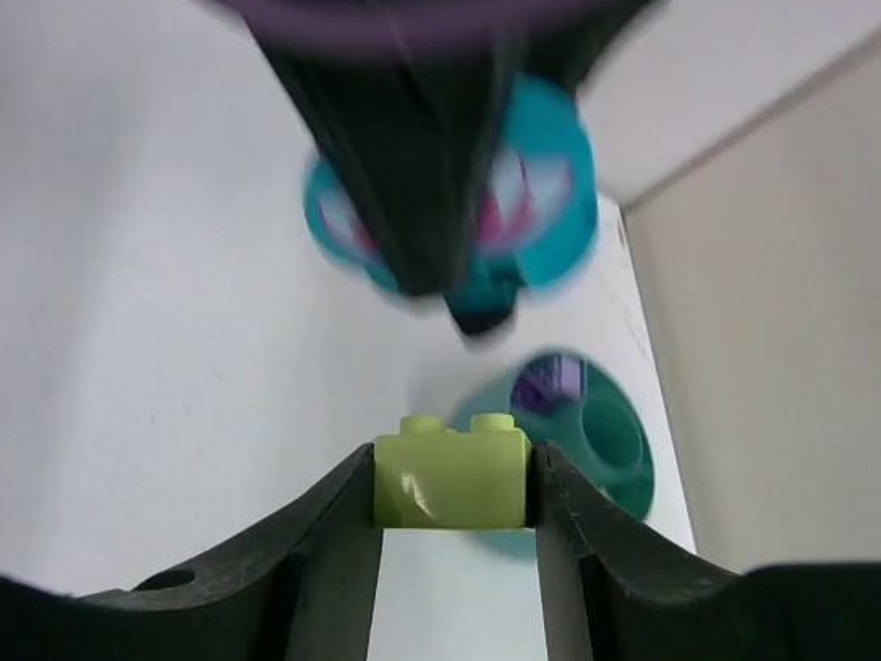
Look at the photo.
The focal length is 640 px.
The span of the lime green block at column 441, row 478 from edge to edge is 2 cm.
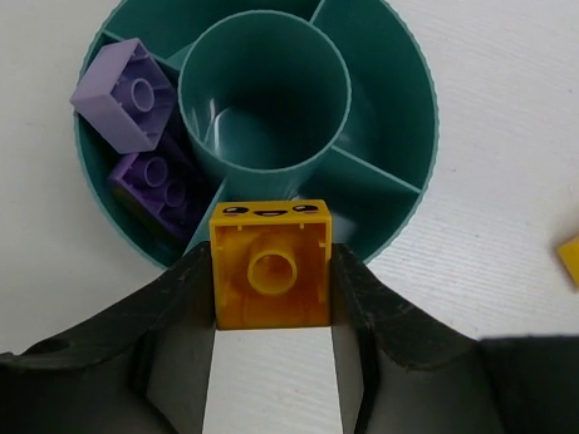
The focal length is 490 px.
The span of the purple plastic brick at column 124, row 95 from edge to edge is 4 cm.
